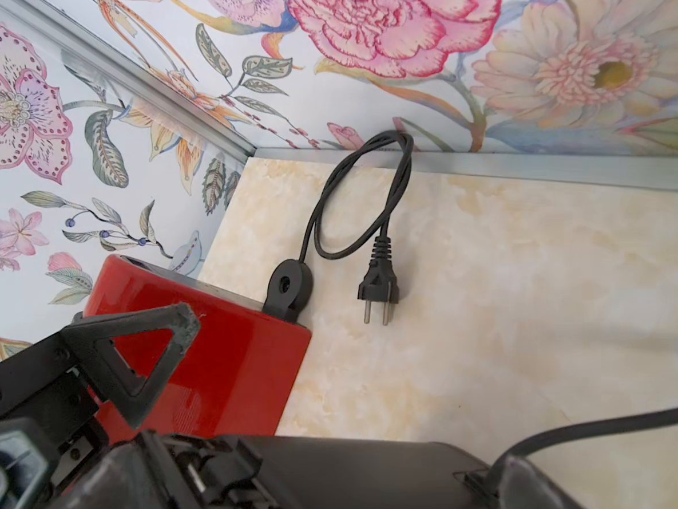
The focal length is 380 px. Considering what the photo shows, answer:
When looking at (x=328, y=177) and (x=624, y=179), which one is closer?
(x=624, y=179)

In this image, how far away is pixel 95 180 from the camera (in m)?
0.561

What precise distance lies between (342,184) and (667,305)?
1.017ft

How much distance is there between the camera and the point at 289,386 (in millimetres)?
389

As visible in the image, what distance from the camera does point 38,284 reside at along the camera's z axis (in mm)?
539

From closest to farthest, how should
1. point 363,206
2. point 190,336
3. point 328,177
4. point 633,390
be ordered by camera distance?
point 190,336, point 633,390, point 363,206, point 328,177

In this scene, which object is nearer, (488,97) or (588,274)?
(588,274)

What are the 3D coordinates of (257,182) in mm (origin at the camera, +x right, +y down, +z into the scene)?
(-129, -103, 593)

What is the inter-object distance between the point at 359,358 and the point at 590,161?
8.97 inches

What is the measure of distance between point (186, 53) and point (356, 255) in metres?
0.299

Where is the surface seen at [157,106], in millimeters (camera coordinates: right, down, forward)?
(-289, -217, 595)

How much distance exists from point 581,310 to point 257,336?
259 millimetres

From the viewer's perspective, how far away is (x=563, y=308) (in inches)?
10.20

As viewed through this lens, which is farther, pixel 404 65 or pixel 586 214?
pixel 404 65

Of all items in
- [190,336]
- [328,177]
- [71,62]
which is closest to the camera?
[190,336]

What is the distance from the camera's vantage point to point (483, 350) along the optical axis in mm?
282

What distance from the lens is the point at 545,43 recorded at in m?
0.233

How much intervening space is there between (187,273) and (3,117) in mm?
327

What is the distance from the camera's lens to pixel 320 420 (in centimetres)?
35.8

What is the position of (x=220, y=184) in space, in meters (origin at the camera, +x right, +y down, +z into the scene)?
(-0.217, -0.117, 0.685)

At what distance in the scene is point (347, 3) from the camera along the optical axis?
0.869ft

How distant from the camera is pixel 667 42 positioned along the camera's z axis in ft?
0.671
